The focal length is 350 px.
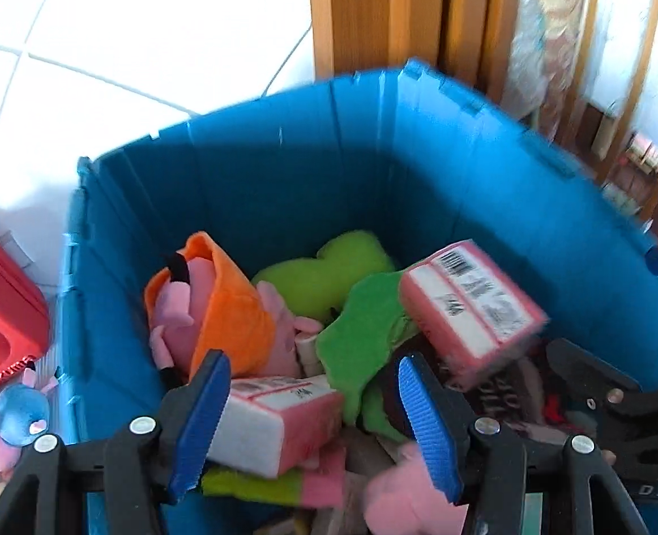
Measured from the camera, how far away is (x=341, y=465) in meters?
0.238

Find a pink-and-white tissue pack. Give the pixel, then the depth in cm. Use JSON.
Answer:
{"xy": [278, 423], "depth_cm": 19.1}

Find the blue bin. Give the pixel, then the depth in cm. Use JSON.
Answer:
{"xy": [255, 168], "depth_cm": 38.4}

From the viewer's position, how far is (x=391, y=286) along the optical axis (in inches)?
12.80

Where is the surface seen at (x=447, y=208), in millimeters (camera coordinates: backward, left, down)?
(-368, -131, -65)

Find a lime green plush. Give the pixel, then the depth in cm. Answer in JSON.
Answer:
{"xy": [329, 271], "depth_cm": 41.7}

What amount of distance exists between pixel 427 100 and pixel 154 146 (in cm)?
29.2

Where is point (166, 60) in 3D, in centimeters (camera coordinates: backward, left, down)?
(-42.1, 24.3, -31.6)

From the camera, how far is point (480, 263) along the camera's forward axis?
0.254 meters

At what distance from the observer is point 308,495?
0.199 meters

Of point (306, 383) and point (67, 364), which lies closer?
point (67, 364)

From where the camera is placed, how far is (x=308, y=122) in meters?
0.373

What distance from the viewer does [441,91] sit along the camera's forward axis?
313 millimetres

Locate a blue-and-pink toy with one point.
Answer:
(12,423)

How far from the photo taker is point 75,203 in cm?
21.8

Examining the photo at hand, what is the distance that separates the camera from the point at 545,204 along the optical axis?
247 millimetres

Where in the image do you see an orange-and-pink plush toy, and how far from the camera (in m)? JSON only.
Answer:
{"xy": [222, 304], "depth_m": 0.238}

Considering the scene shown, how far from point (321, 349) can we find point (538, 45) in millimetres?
861

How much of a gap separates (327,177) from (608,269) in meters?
0.335

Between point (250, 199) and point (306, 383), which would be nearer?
point (306, 383)

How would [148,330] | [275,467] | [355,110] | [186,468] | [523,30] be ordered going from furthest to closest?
1. [523,30]
2. [355,110]
3. [148,330]
4. [275,467]
5. [186,468]

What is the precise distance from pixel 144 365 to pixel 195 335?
0.047 meters
